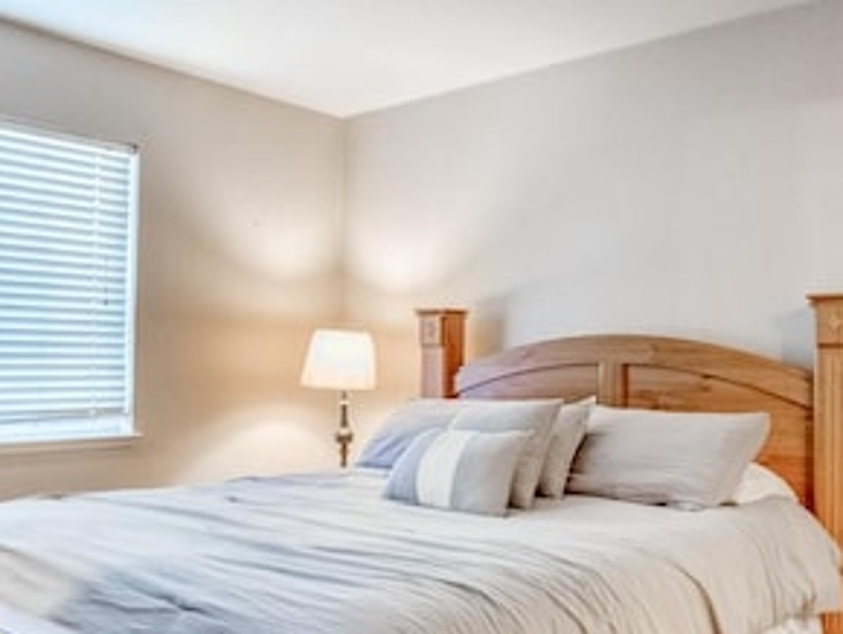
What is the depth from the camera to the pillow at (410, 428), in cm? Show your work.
Edge pixels: (356, 466), (455, 399)
Real span parallel to the image plane ≈ 42.9 cm
Apparent span = sqrt((455 - 356)^2 + (466 - 399)^2) = 120 px
Focal length ≈ 920 px
Distance = focal length * real span / apparent span = 920 * 42.9 / 120 = 328.9 cm
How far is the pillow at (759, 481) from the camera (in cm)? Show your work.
Edge pixels: (727, 500), (801, 501)
Real span parallel to the image plane ≈ 22.1 cm
Apparent span = sqrt((801 - 727)^2 + (501 - 500)^2) = 74 px
Distance = focal length * real span / apparent span = 920 * 22.1 / 74 = 274.8 cm
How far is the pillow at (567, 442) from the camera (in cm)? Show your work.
Edge pixels: (581, 399), (544, 498)
Real span parallel to the image plane ≈ 32.1 cm
Apparent span = sqrt((581 - 544)^2 + (498 - 399)^2) = 106 px
Distance = focal length * real span / apparent span = 920 * 32.1 / 106 = 278.6 cm
